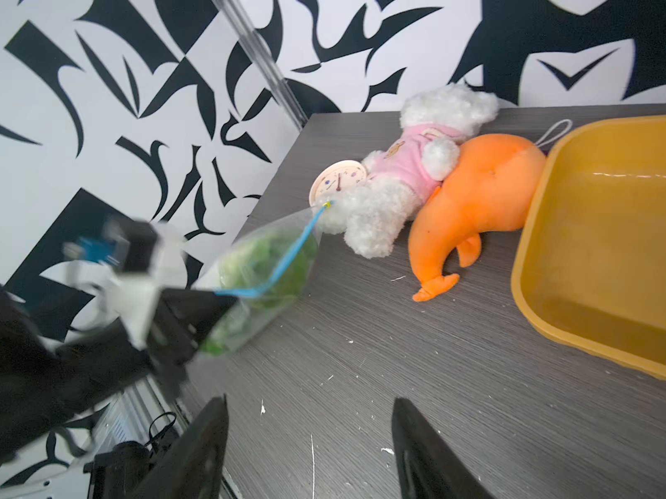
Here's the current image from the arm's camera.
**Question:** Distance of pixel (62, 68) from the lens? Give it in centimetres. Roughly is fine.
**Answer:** about 44 centimetres

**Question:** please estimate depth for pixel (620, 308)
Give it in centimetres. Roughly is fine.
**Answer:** about 31 centimetres

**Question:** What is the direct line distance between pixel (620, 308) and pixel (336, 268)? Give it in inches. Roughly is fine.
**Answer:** about 14 inches

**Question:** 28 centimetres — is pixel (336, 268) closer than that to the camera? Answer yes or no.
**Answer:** no

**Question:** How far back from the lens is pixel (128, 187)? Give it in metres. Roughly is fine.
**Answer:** about 0.55 metres

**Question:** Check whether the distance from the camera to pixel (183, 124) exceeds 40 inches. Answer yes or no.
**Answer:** no

